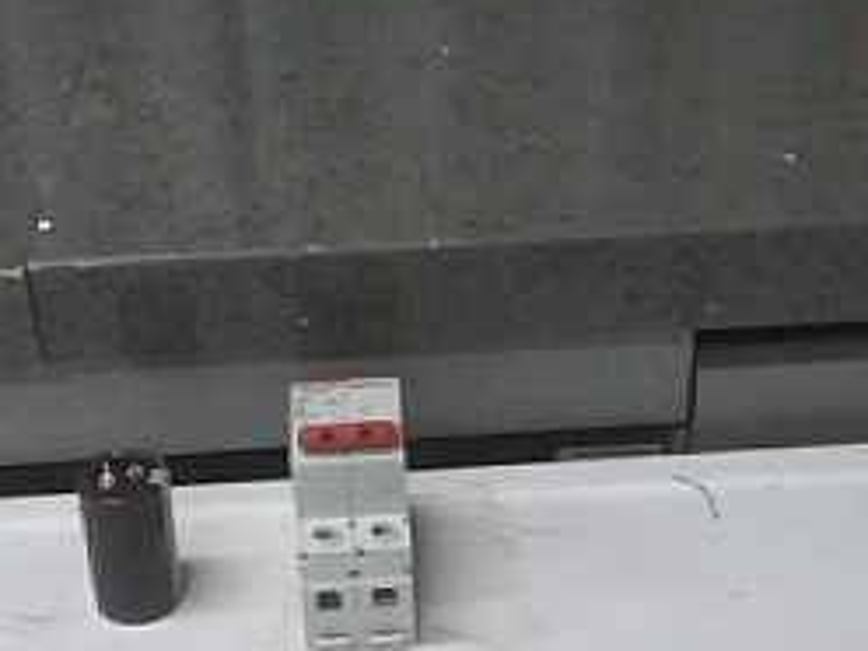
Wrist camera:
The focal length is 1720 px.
- Suppose a straight sweep across the picture passes the dark cylinder seen at (120, 488) and then the breaker. Does it end on the left or right side?
- Right.
- With the camera looking straight north, which compass direction, west or east, leads from the breaker toward the dark cylinder seen at (120, 488)?
- West.
